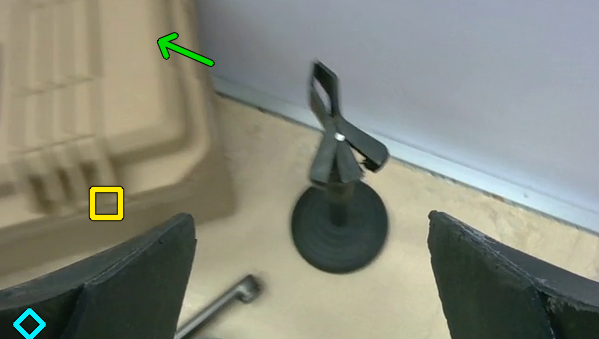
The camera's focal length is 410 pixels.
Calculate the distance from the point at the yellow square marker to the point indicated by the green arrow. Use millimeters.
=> 125 mm.
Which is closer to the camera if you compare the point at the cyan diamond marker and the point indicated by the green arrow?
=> The point at the cyan diamond marker.
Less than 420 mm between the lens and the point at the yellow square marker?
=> Yep.
